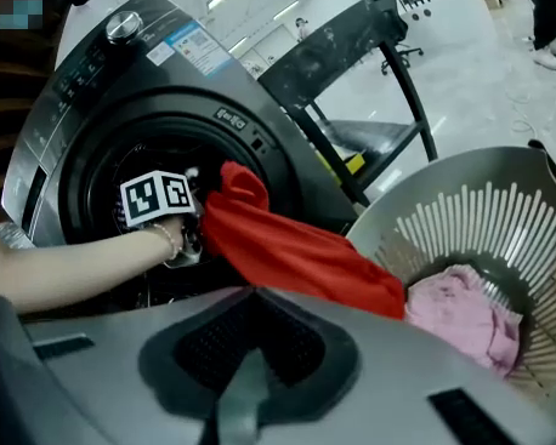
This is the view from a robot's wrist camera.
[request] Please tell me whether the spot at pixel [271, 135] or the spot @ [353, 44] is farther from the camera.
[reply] I think the spot @ [353, 44].
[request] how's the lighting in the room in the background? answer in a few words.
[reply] bright and whitish
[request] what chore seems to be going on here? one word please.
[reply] laundry
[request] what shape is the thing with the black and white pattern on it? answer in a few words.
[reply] like a cube
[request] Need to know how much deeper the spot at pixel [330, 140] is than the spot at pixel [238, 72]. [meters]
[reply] It's 0.751 metres farther away.
